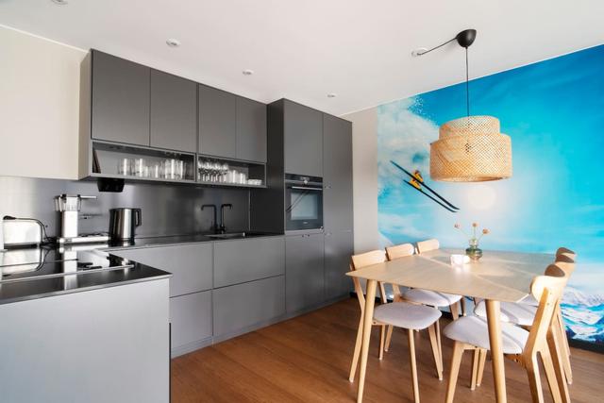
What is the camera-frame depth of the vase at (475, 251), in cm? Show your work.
Edges: (474, 238), (474, 260)
Actual size across the view ≈ 17.4 cm
Size in the image = 260 - 238 = 22 px
Focal length ≈ 300 px
Distance from the camera = focal length * actual size / size in the image = 300 * 17.4 / 22 = 237.3 cm
